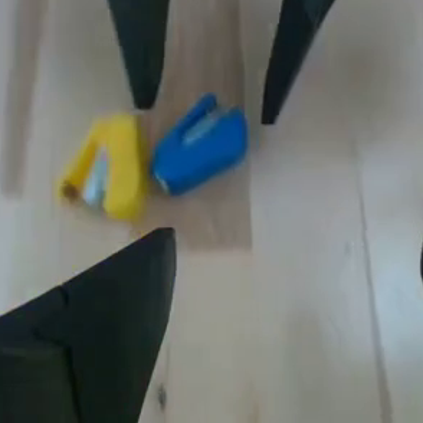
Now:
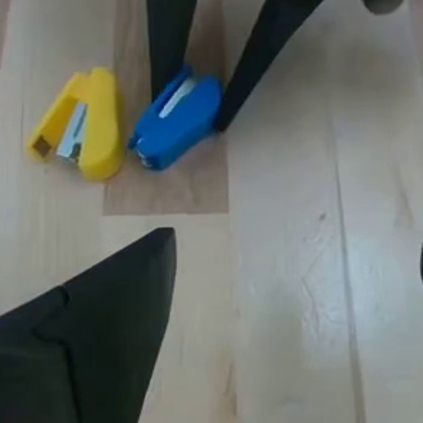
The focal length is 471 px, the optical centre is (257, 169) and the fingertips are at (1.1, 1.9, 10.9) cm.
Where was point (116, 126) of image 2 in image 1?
[139, 169]
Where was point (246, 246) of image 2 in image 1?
[271, 279]
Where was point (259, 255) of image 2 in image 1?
[284, 287]
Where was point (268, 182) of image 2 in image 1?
[291, 213]
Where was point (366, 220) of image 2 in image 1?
[391, 248]
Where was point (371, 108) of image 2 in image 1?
[396, 130]
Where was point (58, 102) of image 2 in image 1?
[83, 149]
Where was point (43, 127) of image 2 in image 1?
[71, 173]
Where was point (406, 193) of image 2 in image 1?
out of view
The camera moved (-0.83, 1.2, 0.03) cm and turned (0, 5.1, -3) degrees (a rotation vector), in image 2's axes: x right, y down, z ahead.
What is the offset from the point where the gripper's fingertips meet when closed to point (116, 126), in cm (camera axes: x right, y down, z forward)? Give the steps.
Match in image 1: (139, 169)
Lens distortion: small
Corrected for the turn = (139, 169) rotated by (0, -5.1, 3) degrees = (93, 162)
Shift in y = 162 - 126 = 36 px
Pixels from centre = 162 - 169 = -7 px
Depth = (focal length * move down - pixels from centre * move ahead) / shift = (471 * 1.2 - (-7) * 0.03) / 36 = (565.2 - (-0.21)) / 36 = 565.41 / 36 = 15.7 cm
Right of the camera = (x - centre x) * depth / focal length = (116 - 257) * 15.7 / 471 = -4.7 cm
Down from the camera = (y - centre y) * depth / focal length = (126 - 169) * 15.7 / 471 = -1.4 cm
Offset = (right, down, depth) - fingertips = (-4.7, -1.4, 15.7) - (1.1, 1.9, 10.9) = (-5.8, -3.3, 4.8) cm
Between the fingers? no
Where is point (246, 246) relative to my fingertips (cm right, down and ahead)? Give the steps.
Match in image 1: (271, 279)
Lens distortion: small
Corrected for the turn = (271, 279) rotated by (0, -5.1, 3) degrees = (223, 279)
Shift in y = 279 - 246 = 33 px
Pixels from centre = 279 - 169 = 110 px
Depth = (focal length * move down - pixels from centre * move ahead) / shift = (471 * 1.2 - 110 * 0.03) / 33 = (565.2 - 3.3) / 33 = 561.9 / 33 = 17.0 cm
Right of the camera = (x - centre x) * depth / focal length = (246 - 257) * 17.0 / 471 = -0.4 cm
Down from the camera = (y - centre y) * depth / focal length = (246 - 169) * 17.0 / 471 = 2.8 cm
Offset = (right, down, depth) - fingertips = (-0.4, 2.8, 17.0) - (1.1, 1.9, 10.9) = (-1.5, 0.9, 6.1) cm
Between the fingers? no
